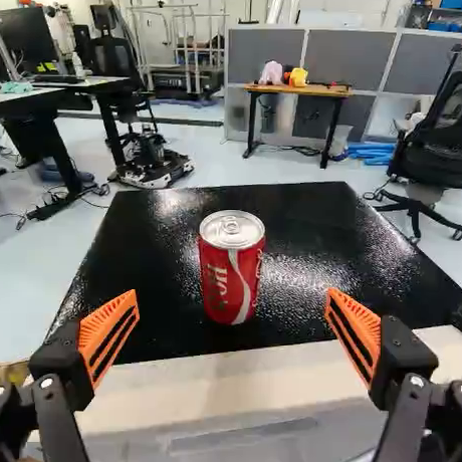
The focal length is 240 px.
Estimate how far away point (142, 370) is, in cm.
21.0
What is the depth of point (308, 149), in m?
2.95
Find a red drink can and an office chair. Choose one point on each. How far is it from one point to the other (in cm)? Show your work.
Red drink can: at (232, 268), depth ≈ 19.5 cm
Office chair: at (448, 144), depth ≈ 137.7 cm
Gap in the image plane ≈ 140.9 cm
Depth gap = 137.7 - 19.5 = 118.2 cm
Straight-line distance = √(gap in the image plane² + depth gap²) = √(140.9² + 118.2²) = 183.9 cm
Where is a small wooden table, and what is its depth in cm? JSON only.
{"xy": [299, 89], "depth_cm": 220.4}
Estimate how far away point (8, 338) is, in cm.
105.8
